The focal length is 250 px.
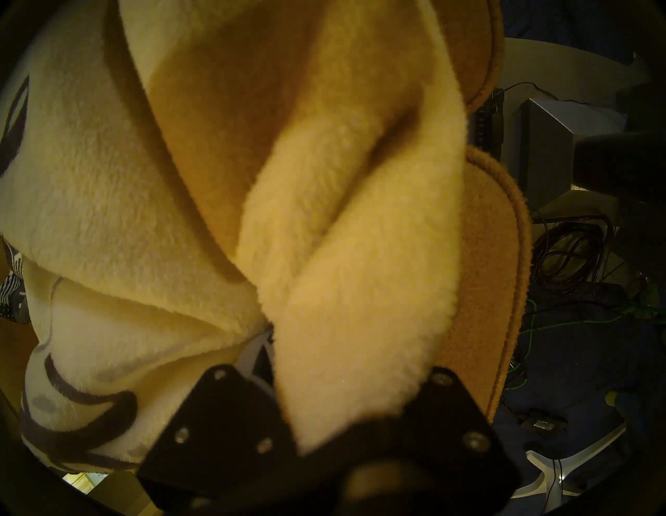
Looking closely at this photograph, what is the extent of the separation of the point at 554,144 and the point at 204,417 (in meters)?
0.601

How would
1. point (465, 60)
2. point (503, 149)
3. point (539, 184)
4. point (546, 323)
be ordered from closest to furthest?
point (465, 60), point (539, 184), point (503, 149), point (546, 323)

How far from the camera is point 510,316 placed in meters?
0.102

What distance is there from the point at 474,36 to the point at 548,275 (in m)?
0.631

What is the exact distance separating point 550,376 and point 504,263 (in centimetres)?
91.3

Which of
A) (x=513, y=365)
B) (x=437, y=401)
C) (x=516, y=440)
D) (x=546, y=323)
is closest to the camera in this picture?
(x=437, y=401)

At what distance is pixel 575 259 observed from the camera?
48.9cm

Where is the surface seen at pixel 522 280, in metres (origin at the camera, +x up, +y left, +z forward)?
(-0.009, -0.080, 0.099)

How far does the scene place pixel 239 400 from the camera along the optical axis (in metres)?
0.068

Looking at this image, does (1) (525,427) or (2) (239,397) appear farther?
(1) (525,427)

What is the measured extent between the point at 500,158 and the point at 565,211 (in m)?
0.167

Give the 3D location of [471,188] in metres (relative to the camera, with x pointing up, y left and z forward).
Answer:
(0.027, -0.054, 0.093)

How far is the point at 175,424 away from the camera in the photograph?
2.26 inches

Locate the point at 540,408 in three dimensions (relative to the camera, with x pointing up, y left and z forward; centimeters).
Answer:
(-51.2, -71.3, 71.4)

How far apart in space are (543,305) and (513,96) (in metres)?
0.521

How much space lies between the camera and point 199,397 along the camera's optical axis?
0.068 metres

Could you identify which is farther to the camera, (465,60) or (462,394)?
(465,60)

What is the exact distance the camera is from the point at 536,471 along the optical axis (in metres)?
0.749

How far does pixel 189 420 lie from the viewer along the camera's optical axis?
60 mm

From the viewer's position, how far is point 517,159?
18.62 inches

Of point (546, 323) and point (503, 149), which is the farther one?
point (546, 323)

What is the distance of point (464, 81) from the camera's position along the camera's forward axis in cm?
10.1
